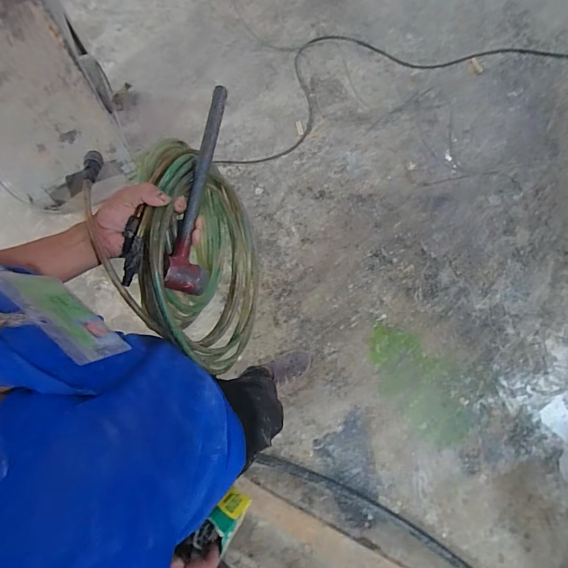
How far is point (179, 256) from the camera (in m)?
0.531
